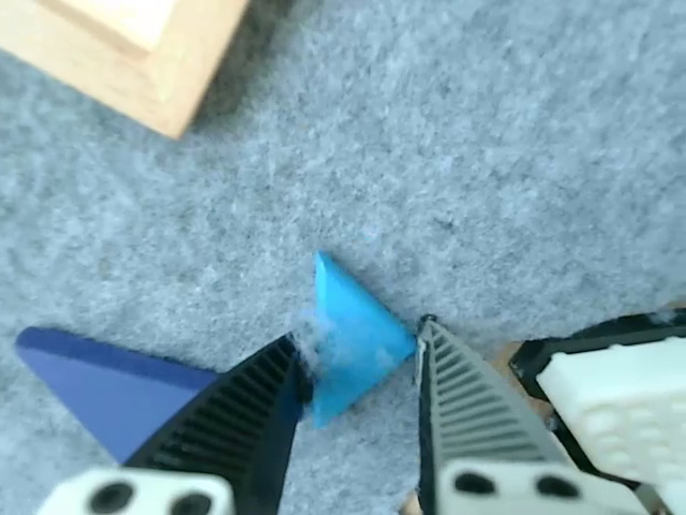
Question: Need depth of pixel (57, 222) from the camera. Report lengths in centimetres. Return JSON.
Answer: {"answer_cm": 9.9}

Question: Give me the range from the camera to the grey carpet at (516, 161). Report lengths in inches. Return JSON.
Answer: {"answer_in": 4.0}

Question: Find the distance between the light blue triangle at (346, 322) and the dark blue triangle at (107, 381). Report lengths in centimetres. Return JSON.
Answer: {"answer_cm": 5.5}

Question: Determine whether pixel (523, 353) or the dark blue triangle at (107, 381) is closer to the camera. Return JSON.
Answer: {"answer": "dark blue triangle at (107, 381)"}

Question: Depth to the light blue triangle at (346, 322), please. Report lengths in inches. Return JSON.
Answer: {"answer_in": 4.3}

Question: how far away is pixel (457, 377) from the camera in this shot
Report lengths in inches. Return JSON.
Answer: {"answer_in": 4.0}

